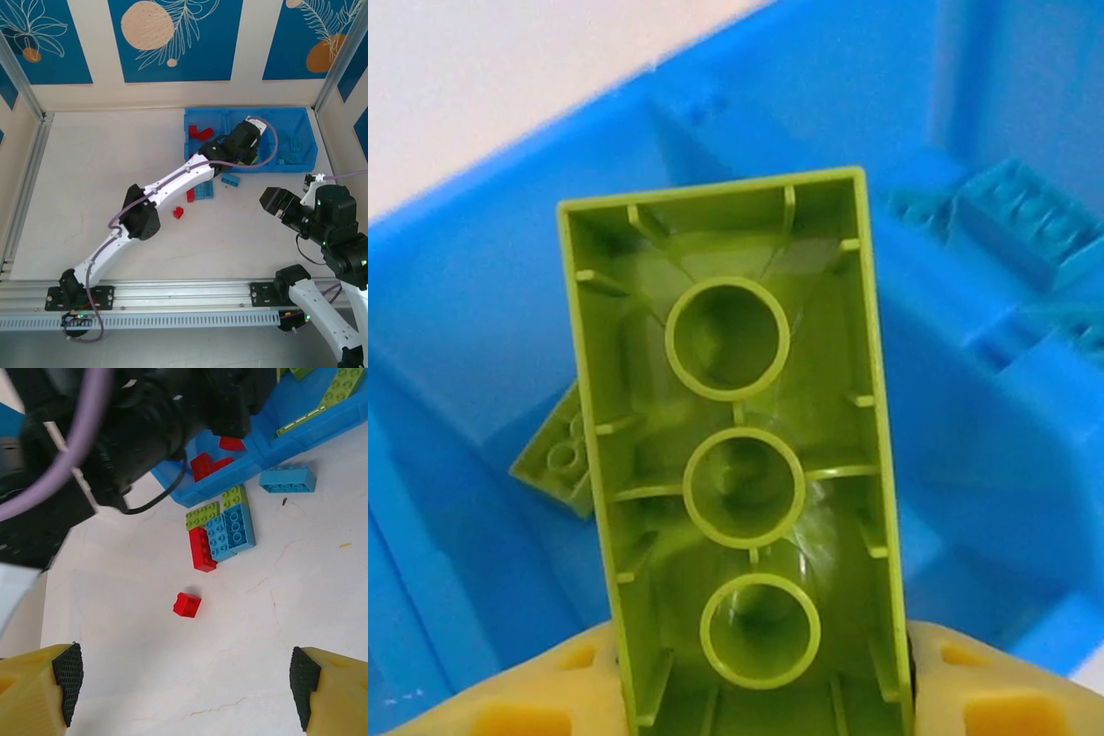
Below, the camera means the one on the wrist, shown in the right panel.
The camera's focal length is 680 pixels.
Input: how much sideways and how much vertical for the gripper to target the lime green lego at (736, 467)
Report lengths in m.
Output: left by 0.005 and up by 0.029
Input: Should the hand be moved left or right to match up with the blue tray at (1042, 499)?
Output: right
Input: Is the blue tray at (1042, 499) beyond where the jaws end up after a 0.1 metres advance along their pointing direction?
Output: Nope
